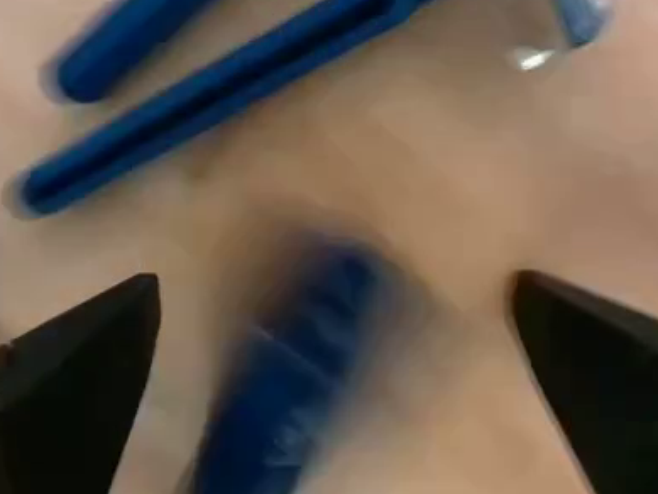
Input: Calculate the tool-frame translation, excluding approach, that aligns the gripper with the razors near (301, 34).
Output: left by 0.010 metres, up by 0.050 metres
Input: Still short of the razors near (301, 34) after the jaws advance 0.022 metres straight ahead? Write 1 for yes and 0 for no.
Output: 0
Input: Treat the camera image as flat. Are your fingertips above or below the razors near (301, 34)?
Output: below
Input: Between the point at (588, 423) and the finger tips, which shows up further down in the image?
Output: the point at (588, 423)
